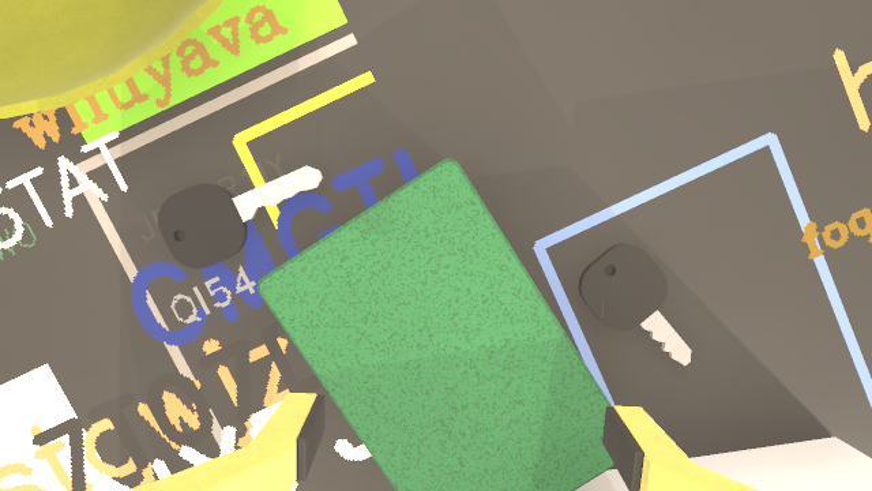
[request] if the hand moves 7.9 cm straight ahead, does it still fall short of the key at (631, 296)
True or false?
[reply] false
[request] if the hand moves 9.3 cm straight ahead, does it still fall short of the key at (222, 216)
True or false?
[reply] false
[request] if the hand moves 6 cm straight ahead, does it still fall short of the sponge at (442, 347)
True or false?
[reply] false
[request] if the hand moves 3 cm straight ahead, does it still fall short of pixel (345, 96)
True or false?
[reply] true
[request] if the hand moves 1.4 cm straight ahead, does it still fall short of pixel (409, 323)
True or false?
[reply] true
[request] if the hand moves 4 cm straight ahead, does it still fall short of pixel (684, 378)
True or false?
[reply] true
[request] My fingers vs pixel (684, 378): how far apart, left to right? Roughly is fine.
[reply] 8 cm to the right
